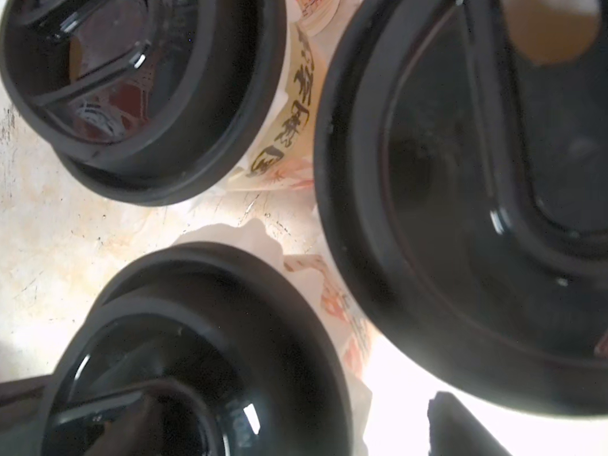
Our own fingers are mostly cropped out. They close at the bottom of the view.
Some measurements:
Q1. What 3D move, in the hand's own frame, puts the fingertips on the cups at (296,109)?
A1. 0.1 cm right, 5.7 cm up and 7.1 cm forward

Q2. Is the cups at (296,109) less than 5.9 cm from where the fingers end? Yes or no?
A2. no

